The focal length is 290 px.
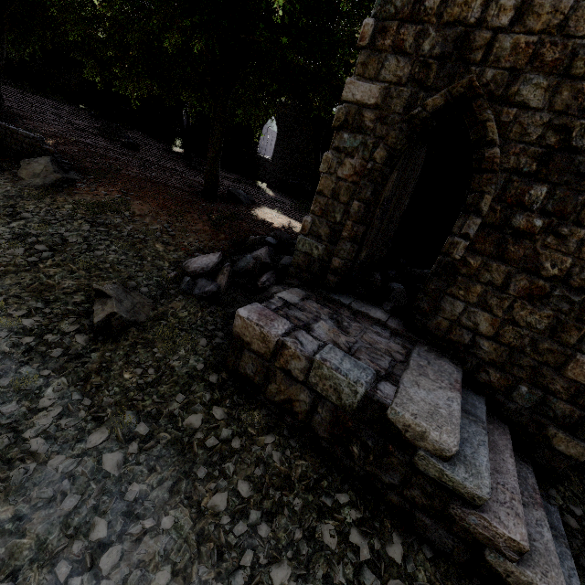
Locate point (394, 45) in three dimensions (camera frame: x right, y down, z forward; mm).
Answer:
(1675, -4065, 4809)

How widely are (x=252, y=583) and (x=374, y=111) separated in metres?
6.86

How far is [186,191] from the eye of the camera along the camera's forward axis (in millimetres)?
10922

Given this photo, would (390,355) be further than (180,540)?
Yes

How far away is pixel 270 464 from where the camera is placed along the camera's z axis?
4.11 m

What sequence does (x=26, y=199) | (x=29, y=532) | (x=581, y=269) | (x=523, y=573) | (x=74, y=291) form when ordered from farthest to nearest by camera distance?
(x=26, y=199) → (x=74, y=291) → (x=581, y=269) → (x=523, y=573) → (x=29, y=532)

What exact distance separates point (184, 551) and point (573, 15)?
8.02 m

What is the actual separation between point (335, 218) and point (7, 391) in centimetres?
590

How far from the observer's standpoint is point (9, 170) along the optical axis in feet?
29.0

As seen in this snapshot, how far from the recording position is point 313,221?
20.3ft

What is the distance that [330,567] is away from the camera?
339cm

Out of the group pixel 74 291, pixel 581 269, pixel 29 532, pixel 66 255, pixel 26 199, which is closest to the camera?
pixel 29 532

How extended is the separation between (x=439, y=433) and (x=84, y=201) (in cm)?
1011

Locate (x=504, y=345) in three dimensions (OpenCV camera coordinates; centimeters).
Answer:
(358, 90, 495)

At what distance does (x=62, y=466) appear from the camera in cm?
348

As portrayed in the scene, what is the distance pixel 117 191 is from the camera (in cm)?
930

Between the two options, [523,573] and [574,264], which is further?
[574,264]

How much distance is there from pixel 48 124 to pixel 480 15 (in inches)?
674

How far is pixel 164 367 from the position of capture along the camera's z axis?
488 centimetres

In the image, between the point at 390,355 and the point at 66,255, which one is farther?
the point at 66,255

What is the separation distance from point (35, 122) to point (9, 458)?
15721 mm

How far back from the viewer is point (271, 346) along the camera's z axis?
4.43 m

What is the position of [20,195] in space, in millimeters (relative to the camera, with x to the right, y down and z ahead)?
(-7361, -2635, 7918)
